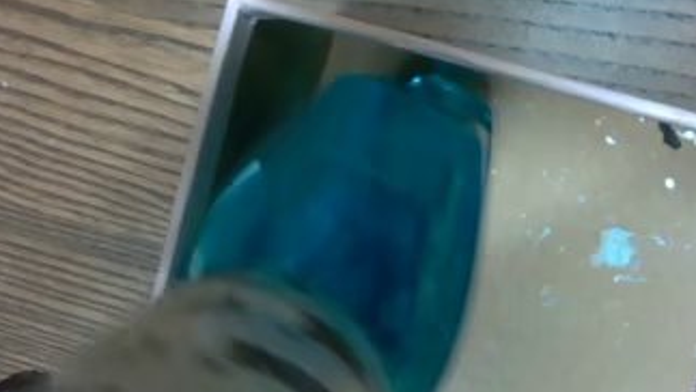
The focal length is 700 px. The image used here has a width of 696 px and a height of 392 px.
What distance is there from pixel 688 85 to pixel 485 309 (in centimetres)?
9.1

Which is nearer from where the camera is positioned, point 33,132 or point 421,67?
point 421,67

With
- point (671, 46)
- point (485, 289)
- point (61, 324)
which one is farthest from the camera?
point (61, 324)

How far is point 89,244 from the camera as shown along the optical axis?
23.7 centimetres

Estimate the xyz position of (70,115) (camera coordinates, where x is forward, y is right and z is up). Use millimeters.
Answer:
(229, -91, 27)

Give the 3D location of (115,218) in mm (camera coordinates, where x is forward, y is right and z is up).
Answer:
(234, -77, -7)

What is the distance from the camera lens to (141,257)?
23.5 centimetres

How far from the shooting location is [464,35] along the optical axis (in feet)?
0.68

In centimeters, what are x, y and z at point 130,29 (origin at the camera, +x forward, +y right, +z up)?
(22.1, -6.9, 5.3)

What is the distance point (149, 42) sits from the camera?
8.70 inches

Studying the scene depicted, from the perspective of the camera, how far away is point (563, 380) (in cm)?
22.4

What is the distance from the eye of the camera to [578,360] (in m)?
0.22

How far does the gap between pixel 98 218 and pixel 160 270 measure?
0.088 ft

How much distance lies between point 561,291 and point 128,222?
141mm

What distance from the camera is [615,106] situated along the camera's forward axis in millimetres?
202

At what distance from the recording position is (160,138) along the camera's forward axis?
227 millimetres

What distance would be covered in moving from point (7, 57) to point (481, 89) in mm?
153

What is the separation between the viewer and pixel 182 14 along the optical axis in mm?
218

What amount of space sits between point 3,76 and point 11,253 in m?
0.06

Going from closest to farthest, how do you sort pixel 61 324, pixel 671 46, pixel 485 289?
pixel 671 46
pixel 485 289
pixel 61 324

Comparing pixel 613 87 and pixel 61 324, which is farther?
pixel 61 324

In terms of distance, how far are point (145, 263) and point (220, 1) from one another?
90mm
